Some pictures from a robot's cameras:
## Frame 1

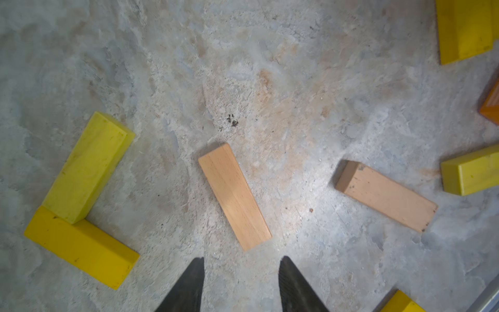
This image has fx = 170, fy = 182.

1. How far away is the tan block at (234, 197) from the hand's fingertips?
Roughly 2.2 inches.
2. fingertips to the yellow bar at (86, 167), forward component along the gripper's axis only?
Roughly 2.3 inches.
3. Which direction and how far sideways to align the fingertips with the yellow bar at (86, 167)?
Left: 4.8 inches.
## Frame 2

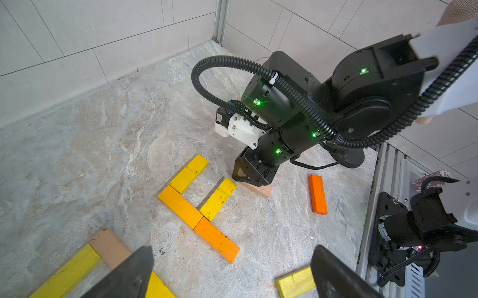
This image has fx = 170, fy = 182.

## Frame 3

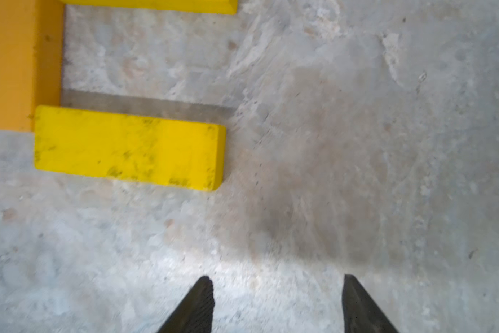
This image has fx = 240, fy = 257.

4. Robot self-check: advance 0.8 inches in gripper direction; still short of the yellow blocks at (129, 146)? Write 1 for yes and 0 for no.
1
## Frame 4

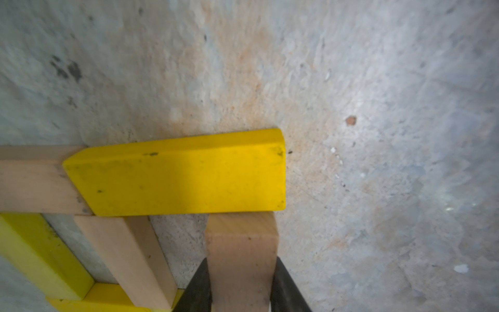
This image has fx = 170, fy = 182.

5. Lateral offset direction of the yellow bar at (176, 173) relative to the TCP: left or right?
Left.
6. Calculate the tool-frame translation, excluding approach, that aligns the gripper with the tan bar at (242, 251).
Left: 0.0 inches / up: 1.0 inches.
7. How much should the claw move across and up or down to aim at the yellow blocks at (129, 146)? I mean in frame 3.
Left: 2.8 inches / up: 1.4 inches.
